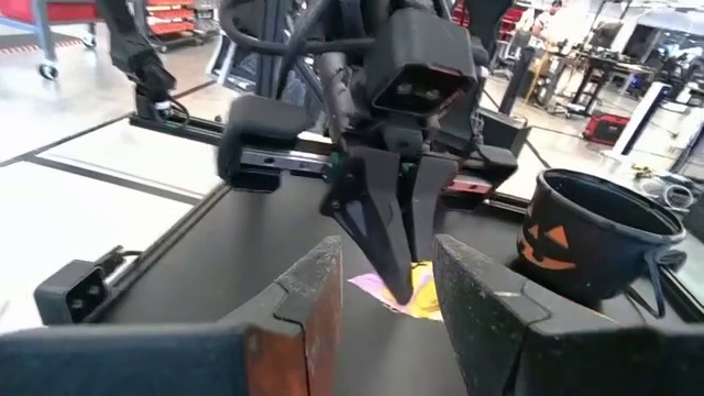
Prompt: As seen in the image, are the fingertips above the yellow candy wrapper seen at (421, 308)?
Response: yes

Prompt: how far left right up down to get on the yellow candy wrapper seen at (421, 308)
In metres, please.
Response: right 0.024 m / down 0.059 m

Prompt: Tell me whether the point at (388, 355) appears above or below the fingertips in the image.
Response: below

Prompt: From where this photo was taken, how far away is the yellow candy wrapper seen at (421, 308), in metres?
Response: 0.178 m

